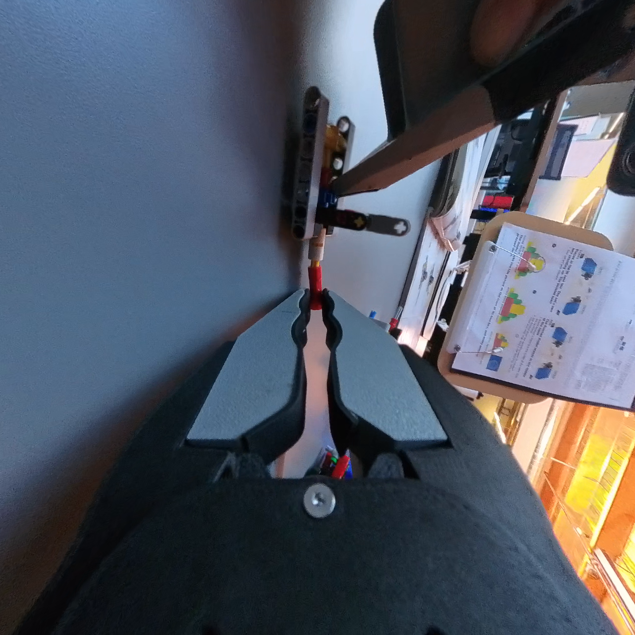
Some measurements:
Query: How far back is the white tube seen at (317, 250) relative to the grey holed beam seen at (306, 165), as seen by the camera?
Result: Approx. 23 millimeters.
Query: Say the depth of the grey table seen at (137, 172).
Result: Approx. 71 millimeters.
Query: Depth estimate for the small brick assembly seen at (316, 192), please.
Result: Approx. 117 millimeters.
Query: Guess how far the spot at (597, 506) is from the lens.
Result: Approx. 3975 millimeters.
Query: Please report the distance between the lens and the spot at (620, 386).
Result: Approx. 553 millimeters.
Query: Compare the depth of the spot at (271, 20) and the red sleeve seen at (315, 285). Which is farther?
Result: The red sleeve seen at (315, 285).
